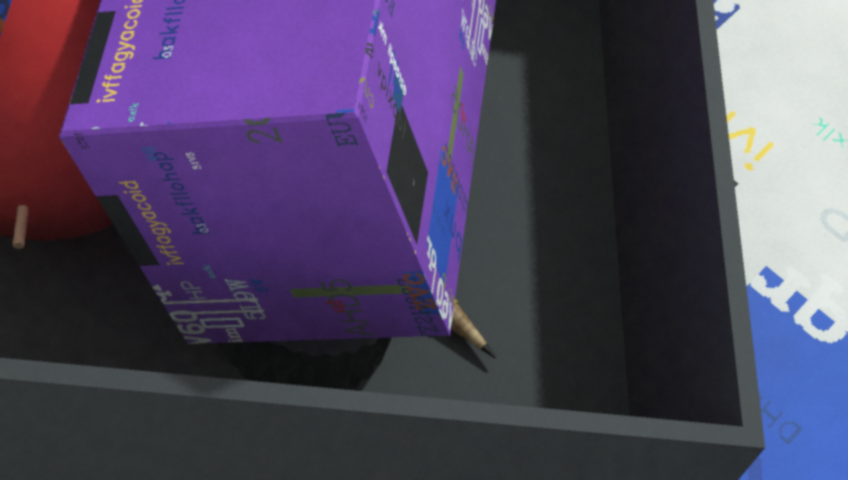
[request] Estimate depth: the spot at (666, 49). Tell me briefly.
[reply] About 478 millimeters.
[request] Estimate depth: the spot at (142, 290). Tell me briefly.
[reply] About 465 millimeters.
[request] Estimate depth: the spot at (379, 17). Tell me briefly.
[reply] About 369 millimeters.
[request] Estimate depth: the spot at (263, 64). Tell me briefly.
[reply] About 366 millimeters.
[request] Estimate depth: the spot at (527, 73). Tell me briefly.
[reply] About 529 millimeters.
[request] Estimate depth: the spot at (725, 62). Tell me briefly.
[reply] About 551 millimeters.
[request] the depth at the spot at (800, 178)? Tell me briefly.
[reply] Somewhere near 533 millimeters.
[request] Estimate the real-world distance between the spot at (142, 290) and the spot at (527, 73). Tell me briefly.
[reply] They're about 133 millimeters apart.
